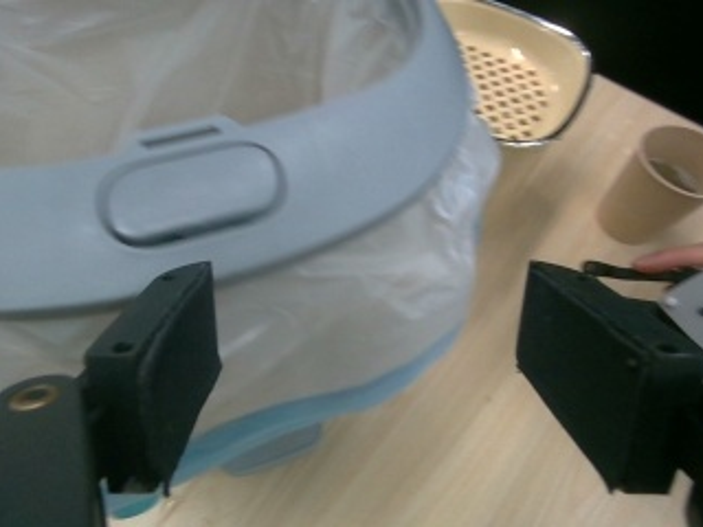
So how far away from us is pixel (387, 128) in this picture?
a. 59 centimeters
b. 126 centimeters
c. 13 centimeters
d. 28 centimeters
c. 13 centimeters
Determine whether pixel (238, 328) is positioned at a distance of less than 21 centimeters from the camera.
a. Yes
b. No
a. Yes
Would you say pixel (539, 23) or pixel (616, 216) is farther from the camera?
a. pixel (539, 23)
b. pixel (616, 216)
b. pixel (616, 216)
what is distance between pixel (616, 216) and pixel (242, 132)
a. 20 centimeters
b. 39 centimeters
b. 39 centimeters
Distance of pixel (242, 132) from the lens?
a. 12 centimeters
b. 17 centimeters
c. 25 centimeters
a. 12 centimeters
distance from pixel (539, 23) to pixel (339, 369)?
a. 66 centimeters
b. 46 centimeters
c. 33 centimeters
c. 33 centimeters
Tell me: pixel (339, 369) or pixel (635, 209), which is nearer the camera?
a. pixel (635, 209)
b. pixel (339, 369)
b. pixel (339, 369)
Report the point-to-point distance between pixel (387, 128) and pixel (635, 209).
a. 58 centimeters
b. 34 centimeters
b. 34 centimeters
